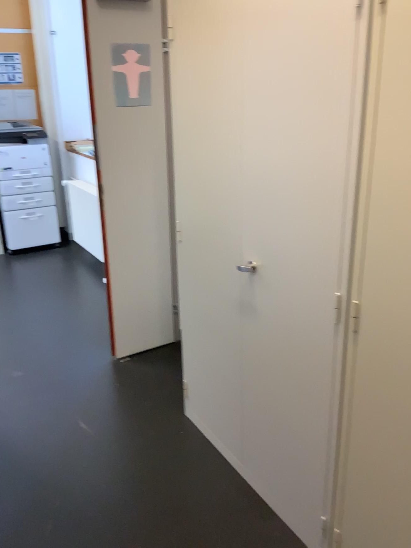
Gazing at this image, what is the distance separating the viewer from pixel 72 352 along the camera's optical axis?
10.2ft

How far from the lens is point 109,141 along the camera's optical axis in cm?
258

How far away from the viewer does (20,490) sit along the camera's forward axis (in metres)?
2.05

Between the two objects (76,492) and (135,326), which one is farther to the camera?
(135,326)

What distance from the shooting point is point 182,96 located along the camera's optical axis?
1.89 meters

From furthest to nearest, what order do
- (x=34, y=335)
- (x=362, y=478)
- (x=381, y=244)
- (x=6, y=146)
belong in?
(x=6, y=146)
(x=34, y=335)
(x=362, y=478)
(x=381, y=244)

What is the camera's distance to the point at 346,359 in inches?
55.4

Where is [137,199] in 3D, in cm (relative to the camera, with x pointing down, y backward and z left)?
(-42, -280, 38)

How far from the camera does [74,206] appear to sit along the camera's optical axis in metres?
4.55

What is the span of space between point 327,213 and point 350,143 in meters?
0.20

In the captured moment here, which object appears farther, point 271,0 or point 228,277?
point 228,277

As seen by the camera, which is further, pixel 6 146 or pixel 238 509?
pixel 6 146

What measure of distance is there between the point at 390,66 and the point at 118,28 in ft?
5.80

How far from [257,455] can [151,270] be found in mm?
1380

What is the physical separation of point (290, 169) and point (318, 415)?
0.76m

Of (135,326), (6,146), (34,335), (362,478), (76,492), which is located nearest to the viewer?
(362,478)

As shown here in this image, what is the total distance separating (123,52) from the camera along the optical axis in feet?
8.17

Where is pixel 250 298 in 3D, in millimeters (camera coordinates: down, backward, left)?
(85, -1759, -157)

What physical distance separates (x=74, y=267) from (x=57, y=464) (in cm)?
255

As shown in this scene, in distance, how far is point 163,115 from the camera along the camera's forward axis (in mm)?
2709

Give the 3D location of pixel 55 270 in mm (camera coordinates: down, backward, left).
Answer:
(-35, -4470, 1342)

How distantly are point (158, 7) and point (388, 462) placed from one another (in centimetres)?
228

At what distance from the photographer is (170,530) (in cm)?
186
